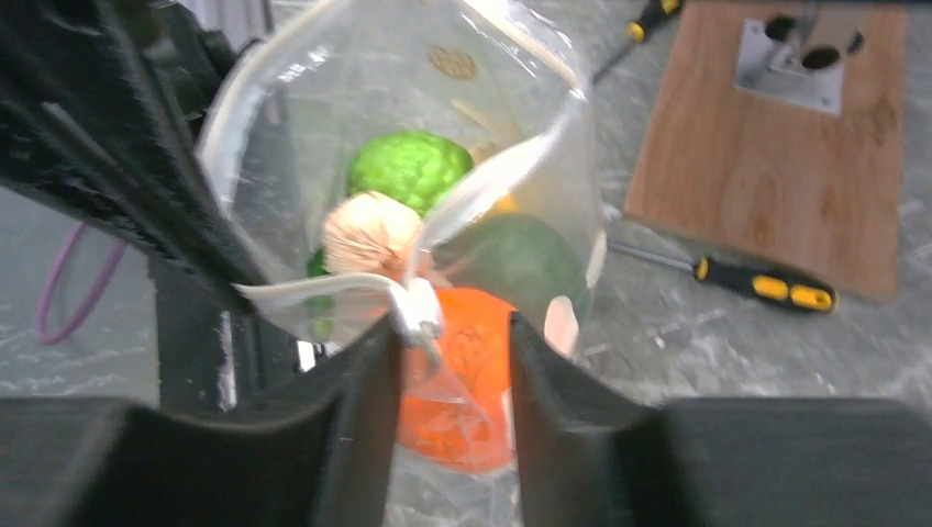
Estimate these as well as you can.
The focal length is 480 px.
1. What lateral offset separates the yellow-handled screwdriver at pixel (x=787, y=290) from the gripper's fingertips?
9.6 inches to the right
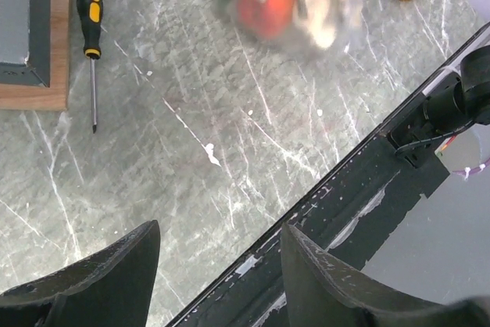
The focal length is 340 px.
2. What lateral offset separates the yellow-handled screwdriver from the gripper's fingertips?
6.8 inches to the left
